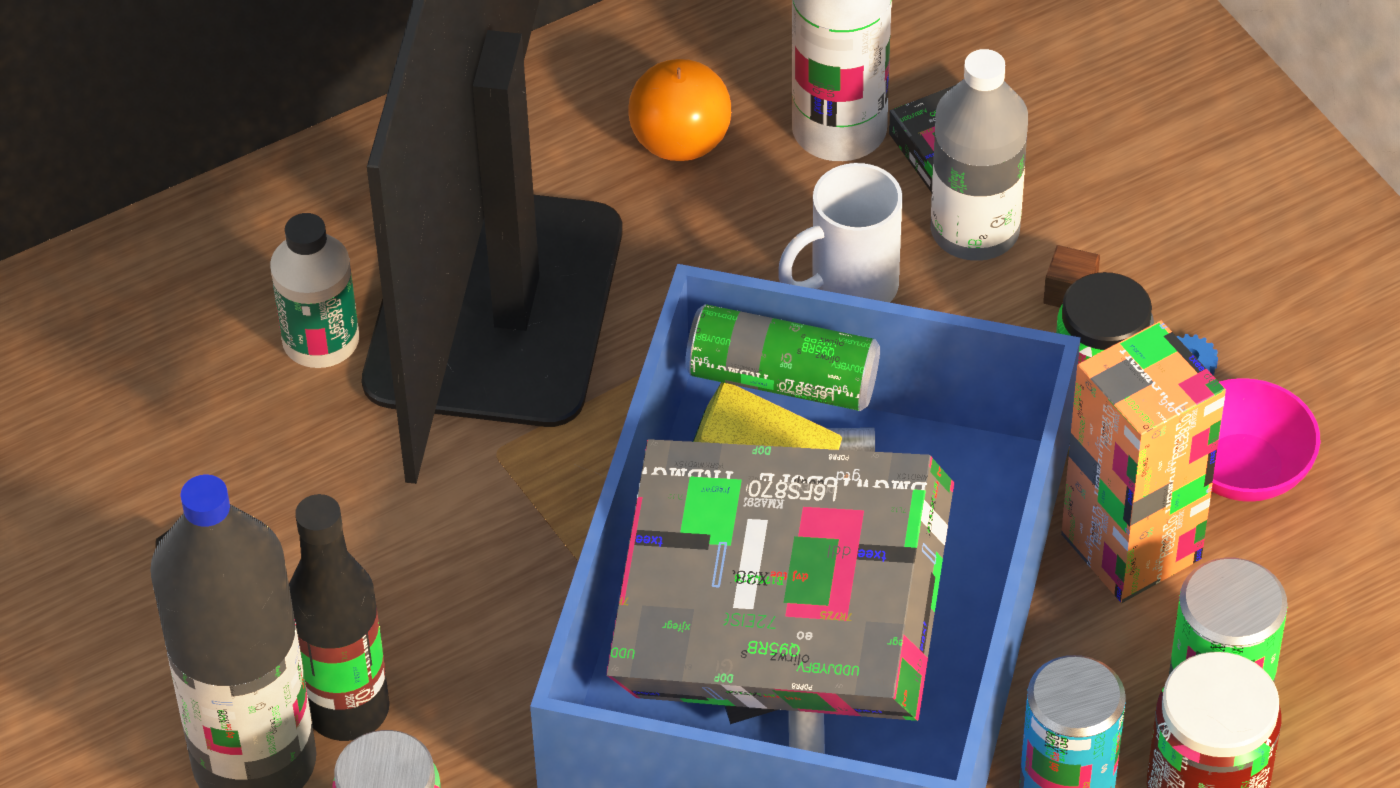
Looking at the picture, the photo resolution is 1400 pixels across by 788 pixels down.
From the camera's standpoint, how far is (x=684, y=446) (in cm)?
276.1

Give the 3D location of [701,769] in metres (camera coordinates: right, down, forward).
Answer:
(0.001, 0.254, 2.690)

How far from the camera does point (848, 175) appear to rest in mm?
3011

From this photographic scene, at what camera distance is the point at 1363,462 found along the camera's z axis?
9.676 ft

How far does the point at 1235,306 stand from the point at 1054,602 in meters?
0.315

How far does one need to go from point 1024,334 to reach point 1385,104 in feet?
1.300

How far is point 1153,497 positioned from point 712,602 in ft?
1.067

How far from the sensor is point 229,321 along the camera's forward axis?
3.049m

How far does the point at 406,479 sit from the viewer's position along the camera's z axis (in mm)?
2783

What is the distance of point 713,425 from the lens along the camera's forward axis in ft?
9.388

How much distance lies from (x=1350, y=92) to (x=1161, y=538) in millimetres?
470

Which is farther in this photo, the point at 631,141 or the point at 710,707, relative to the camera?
the point at 631,141

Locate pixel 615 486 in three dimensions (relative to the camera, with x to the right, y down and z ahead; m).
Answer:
(-0.059, 0.065, 2.795)

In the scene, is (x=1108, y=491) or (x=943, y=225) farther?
(x=943, y=225)

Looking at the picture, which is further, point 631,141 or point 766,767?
point 631,141

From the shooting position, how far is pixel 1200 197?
3112mm

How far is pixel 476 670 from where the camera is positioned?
2847mm
